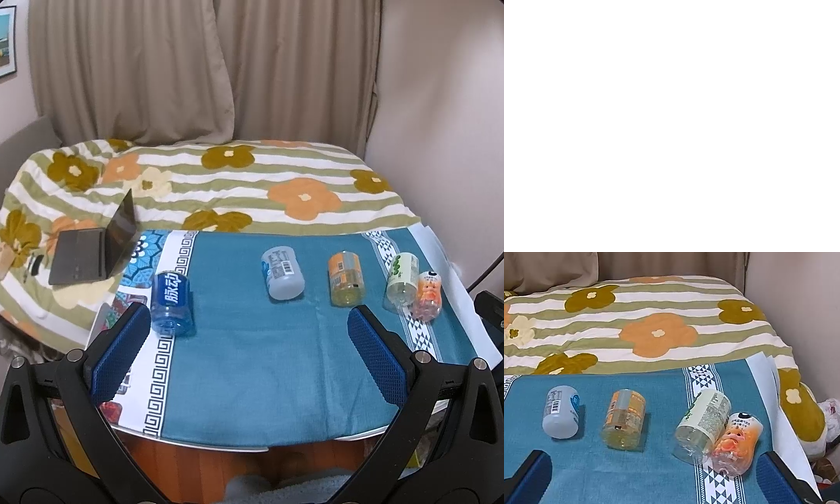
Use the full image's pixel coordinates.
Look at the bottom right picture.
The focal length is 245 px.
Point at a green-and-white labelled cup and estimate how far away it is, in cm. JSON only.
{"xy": [703, 426], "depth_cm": 33.6}
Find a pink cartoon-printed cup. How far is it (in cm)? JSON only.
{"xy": [735, 444], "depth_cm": 31.4}
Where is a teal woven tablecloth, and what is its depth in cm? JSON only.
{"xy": [611, 495], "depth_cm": 33.0}
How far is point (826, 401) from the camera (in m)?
0.741
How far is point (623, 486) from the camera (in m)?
0.340
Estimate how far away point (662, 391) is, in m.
0.472
